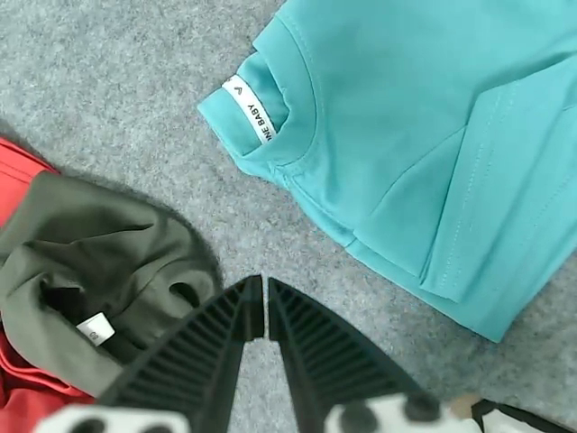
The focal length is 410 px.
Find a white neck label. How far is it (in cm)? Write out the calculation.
Location: (248, 108)
Opposite edges: (230, 78), (272, 137)
Size in the image = sqrt((272 - 230)**2 + (137 - 78)**2) = 72 px
Physical size ~ 3.9 cm
Distance from the camera = focal length * physical size / size in the image = 410 * 3.9 / 72 = 22.2 cm
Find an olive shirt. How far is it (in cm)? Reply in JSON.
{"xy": [91, 244], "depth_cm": 25.0}
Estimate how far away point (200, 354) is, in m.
0.094
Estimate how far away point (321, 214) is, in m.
0.237
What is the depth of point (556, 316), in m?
0.224
